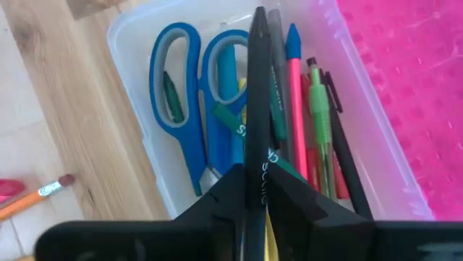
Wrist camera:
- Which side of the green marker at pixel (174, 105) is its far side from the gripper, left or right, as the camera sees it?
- Left.
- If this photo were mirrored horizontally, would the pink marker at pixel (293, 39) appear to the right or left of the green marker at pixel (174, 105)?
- Left.
